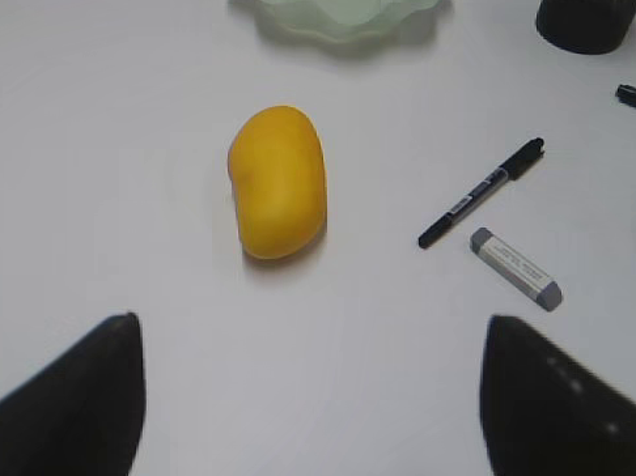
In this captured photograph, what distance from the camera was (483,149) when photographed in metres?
0.490

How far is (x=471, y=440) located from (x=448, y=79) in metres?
0.305

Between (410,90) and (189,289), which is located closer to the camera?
(189,289)

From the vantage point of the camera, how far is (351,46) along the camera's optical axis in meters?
0.563

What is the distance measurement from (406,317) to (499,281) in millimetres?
67

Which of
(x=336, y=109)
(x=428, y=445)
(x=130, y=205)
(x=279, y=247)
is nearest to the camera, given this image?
(x=428, y=445)

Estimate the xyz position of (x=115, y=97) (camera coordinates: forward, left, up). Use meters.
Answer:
(0.511, 0.164, 0.114)

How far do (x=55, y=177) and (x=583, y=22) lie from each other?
0.447 meters

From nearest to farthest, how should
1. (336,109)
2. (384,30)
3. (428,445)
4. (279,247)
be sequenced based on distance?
(428,445)
(279,247)
(336,109)
(384,30)

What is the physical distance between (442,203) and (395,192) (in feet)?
0.110

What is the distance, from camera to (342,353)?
383 mm

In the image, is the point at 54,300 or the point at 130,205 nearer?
the point at 54,300

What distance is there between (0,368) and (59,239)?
0.091 meters

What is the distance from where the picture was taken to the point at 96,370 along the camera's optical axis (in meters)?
0.097

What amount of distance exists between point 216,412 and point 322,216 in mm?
133

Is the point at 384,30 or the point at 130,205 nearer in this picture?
the point at 130,205

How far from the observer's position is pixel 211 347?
38.1cm

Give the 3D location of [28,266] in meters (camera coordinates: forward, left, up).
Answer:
(0.409, 0.185, -0.018)

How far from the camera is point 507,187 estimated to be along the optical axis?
46.8cm

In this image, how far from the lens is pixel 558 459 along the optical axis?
3.62 inches

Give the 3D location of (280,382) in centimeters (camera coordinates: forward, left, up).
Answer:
(37.0, 2.1, -8.1)

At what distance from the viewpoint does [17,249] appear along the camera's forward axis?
417 millimetres

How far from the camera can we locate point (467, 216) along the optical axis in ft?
1.477
